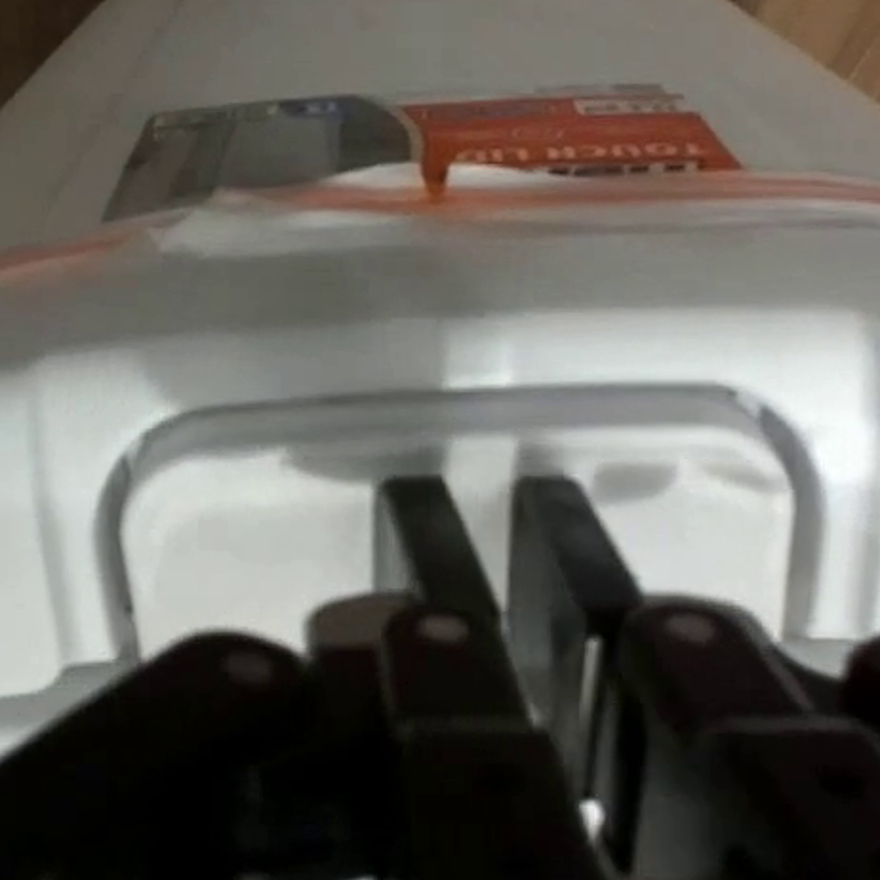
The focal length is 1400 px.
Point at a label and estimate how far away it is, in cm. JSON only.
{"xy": [580, 132], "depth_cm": 25.1}
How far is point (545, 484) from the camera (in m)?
0.164
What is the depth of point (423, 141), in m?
0.246
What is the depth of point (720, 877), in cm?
10.4
